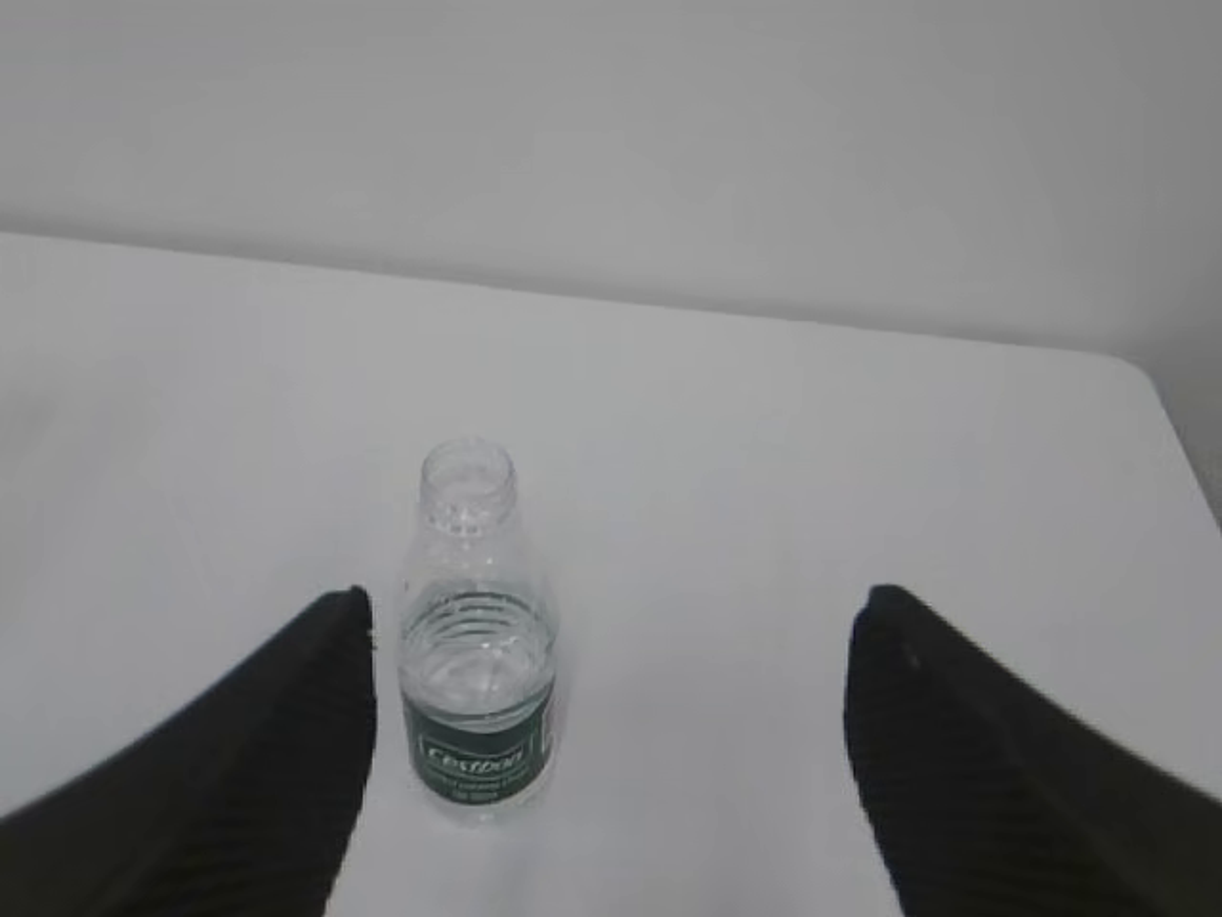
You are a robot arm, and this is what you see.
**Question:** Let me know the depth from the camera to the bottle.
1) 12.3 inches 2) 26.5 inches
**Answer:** 1

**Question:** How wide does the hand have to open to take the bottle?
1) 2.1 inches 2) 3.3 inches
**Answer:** 1

